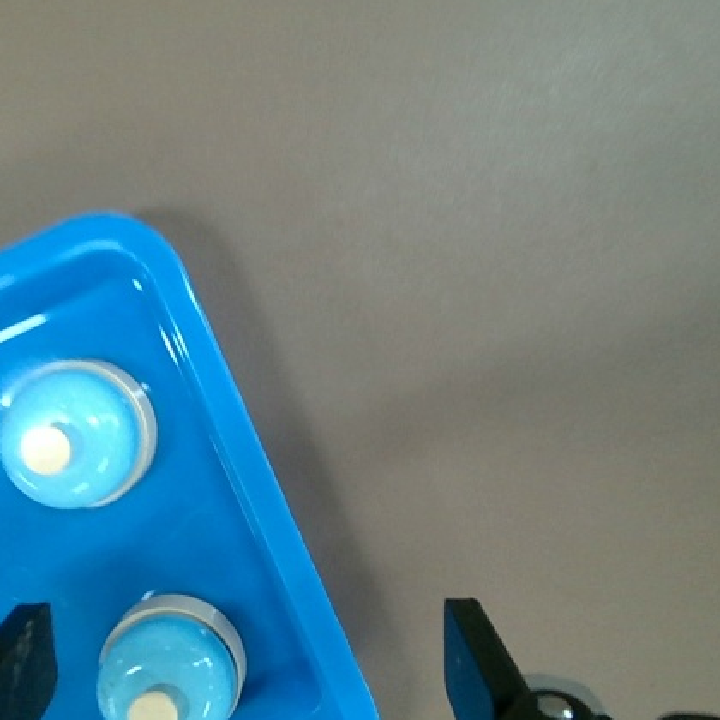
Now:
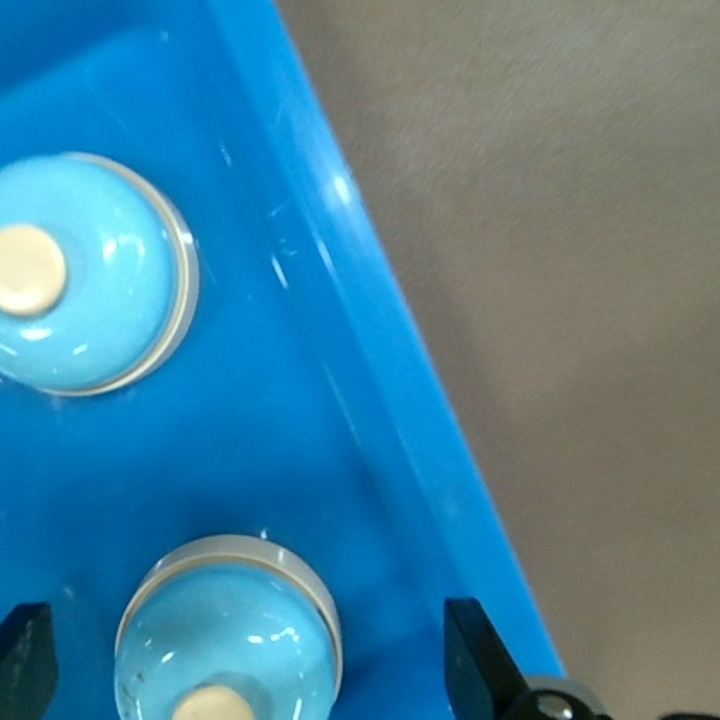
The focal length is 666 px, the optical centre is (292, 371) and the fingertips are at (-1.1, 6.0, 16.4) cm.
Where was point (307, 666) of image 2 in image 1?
[215, 681]
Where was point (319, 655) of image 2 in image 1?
[223, 675]
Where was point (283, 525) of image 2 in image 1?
[208, 589]
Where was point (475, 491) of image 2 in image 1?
[313, 583]
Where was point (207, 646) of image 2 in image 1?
[153, 667]
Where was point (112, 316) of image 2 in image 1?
[98, 468]
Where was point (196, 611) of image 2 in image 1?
[149, 644]
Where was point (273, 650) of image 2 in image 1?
[193, 671]
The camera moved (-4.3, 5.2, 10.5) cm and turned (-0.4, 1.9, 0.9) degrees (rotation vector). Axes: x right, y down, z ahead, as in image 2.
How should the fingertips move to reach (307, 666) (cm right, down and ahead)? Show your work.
Same point in image 1: (215, 681)
Lens distortion: small
Without the rotation = (215, 681) rotated by (0.4, -1.9, -0.9) degrees = (198, 678)
Parallax in x = 198 - 307 = -109 px
Pixels from centre = 198 - 292 = -94 px
Depth = (focal length * move right - pixels from centre * move ahead) / parallax = (666 * (-4.3) - (-94) * 10.5) / (-109) = (-2863.8 - (-987)) / (-109) = -1876.8 / (-109) = 17.2 cm
Right of the camera = (x - centre x) * depth / focal length = (307 - 292) * 17.2 / 666 = 0.4 cm
Down from the camera = (y - centre y) * depth / focal length = (666 - 371) * 17.2 / 666 = 7.6 cm
From the fingertips = (right, down, depth) - fingertips = (0.4, 7.6, 17.2) - (-1.1, 6.0, 16.4) = (1.5, 1.6, 0.8) cm
Between the fingers? maybe
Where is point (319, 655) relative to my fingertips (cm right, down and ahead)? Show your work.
Same point in image 1: (223, 675)
Lens distortion: small
Without the rotation = (223, 675) rotated by (0.4, -1.9, -0.9) degrees = (206, 672)
Parallax in x = 206 - 319 = -113 px
Pixels from centre = 206 - 292 = -86 px
Depth = (focal length * move right - pixels from centre * move ahead) / parallax = (666 * (-4.3) - (-86) * 10.5) / (-113) = (-2863.8 - (-903)) / (-113) = -1960.8 / (-113) = 17.4 cm
Right of the camera = (x - centre x) * depth / focal length = (319 - 292) * 17.4 / 666 = 0.7 cm
Down from the camera = (y - centre y) * depth / focal length = (655 - 371) * 17.4 / 666 = 7.4 cm
From the fingertips = (right, down, depth) - fingertips = (0.7, 7.4, 17.4) - (-1.1, 6.0, 16.4) = (1.8, 1.4, 1.0) cm
Between the fingers? maybe
